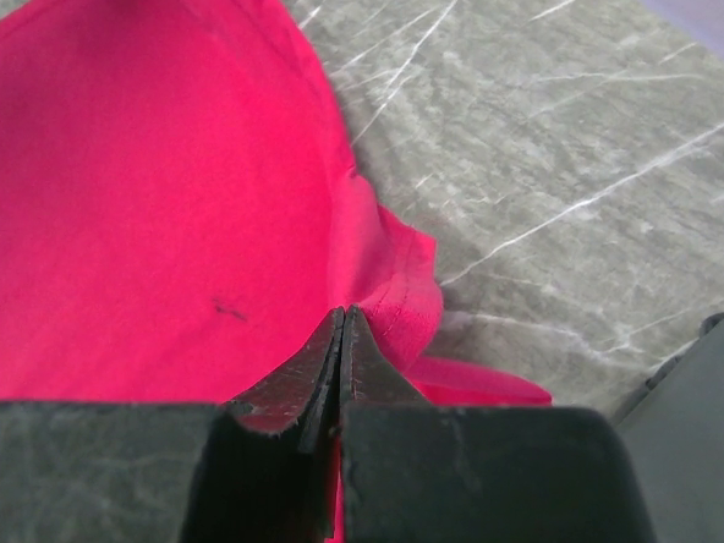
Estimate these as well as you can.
Operator: From the camera, how far is the spot at (72, 327)? Measure in centimeters. A rough figure will do. Reply in plain English.
Robot: The scene depth at the spot at (72, 327) is 39cm.
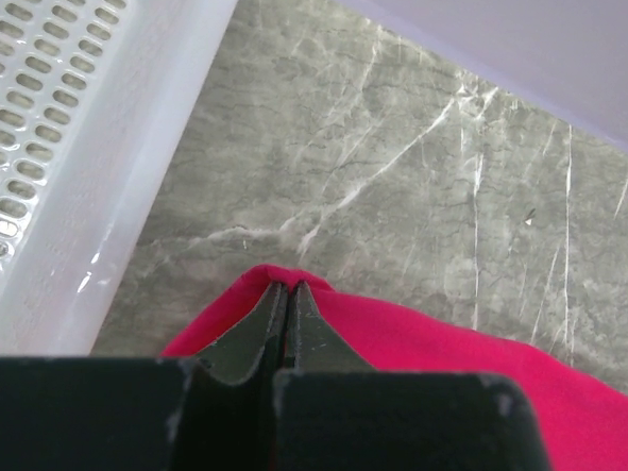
Operator: From the camera, how far is the spot at (508, 185)? Measure in centimeters. A rough figure will do. Reply in plain English.
Robot: The scene depth at the spot at (508, 185) is 32cm.
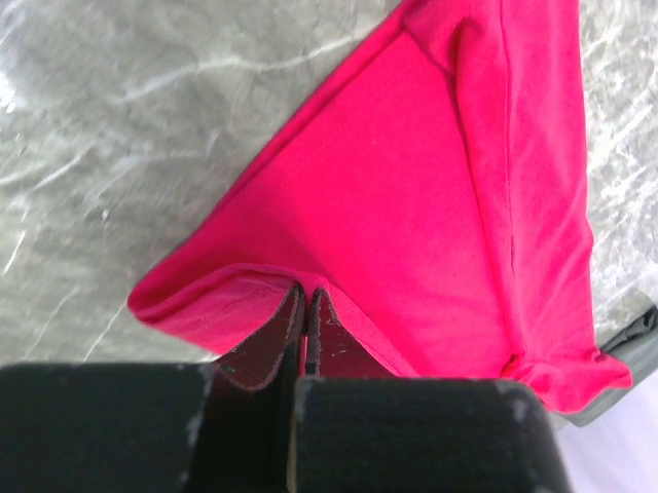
Operator: From the camera, how far is the spot at (121, 404)? Measure in centimeters. A rough figure will do. Reply in plain English.
Robot: The scene depth at the spot at (121, 404) is 3cm.
